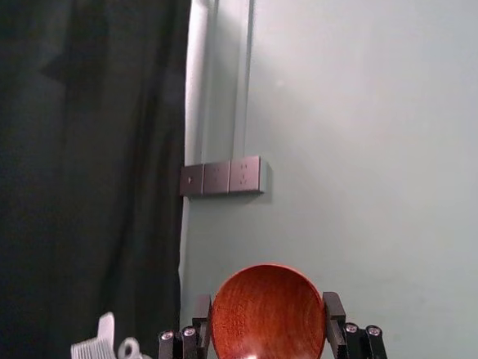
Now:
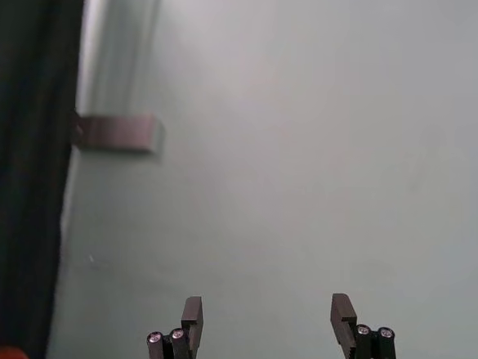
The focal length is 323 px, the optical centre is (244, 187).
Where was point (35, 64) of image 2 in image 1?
[150, 126]
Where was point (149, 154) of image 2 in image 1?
[259, 194]
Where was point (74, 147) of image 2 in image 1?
[185, 199]
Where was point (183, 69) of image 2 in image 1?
[283, 109]
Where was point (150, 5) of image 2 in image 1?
[243, 58]
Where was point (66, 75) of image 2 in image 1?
[175, 132]
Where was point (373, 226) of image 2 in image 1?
out of view
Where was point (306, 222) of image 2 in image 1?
[446, 247]
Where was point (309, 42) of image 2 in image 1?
[414, 62]
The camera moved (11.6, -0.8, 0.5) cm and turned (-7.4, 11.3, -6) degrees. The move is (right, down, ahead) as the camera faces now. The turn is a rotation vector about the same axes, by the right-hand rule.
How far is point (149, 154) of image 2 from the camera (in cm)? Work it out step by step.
Same point in image 1: (259, 194)
Lens distortion: small
Without the rotation = (259, 194) rotated by (7.4, -11.3, 6) degrees = (196, 150)
Shift in x = 196 - 149 = 47 px
Pixels from centre = 196 - 244 = -48 px
Depth = (focal length * move right - pixels from centre * move ahead) / shift = (323 * 11.6 - (-48) * 0.5) / 47 = (3746.8 - (-24)) / 47 = 3770.8 / 47 = 80.2 cm
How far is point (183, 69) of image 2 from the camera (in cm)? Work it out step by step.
Same point in image 1: (283, 109)
Lens distortion: small
Without the rotation = (283, 109) rotated by (7.4, -11.3, 6) degrees = (230, 65)
Shift in x = 230 - 183 = 47 px
Pixels from centre = 230 - 244 = -14 px
Depth = (focal length * move right - pixels from centre * move ahead) / shift = (323 * 11.6 - (-14) * 0.5) / 47 = (3746.8 - (-7)) / 47 = 3753.8 / 47 = 79.9 cm
